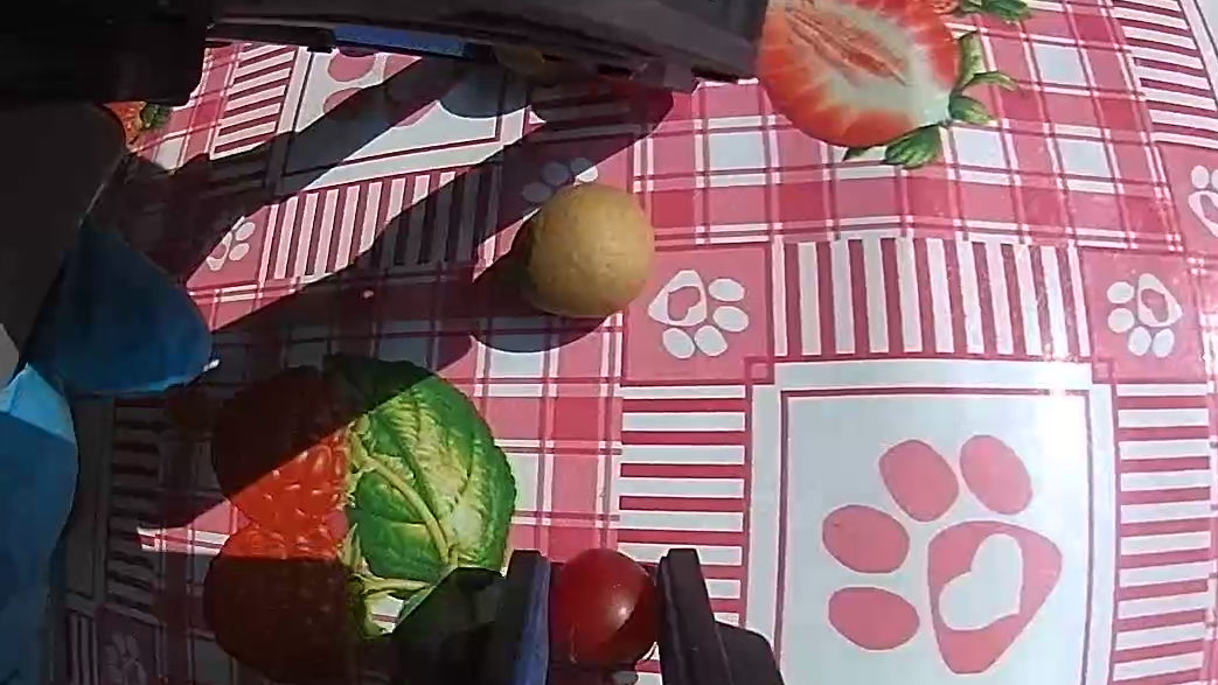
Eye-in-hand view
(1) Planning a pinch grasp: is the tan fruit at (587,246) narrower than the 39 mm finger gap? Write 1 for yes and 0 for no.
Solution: 1
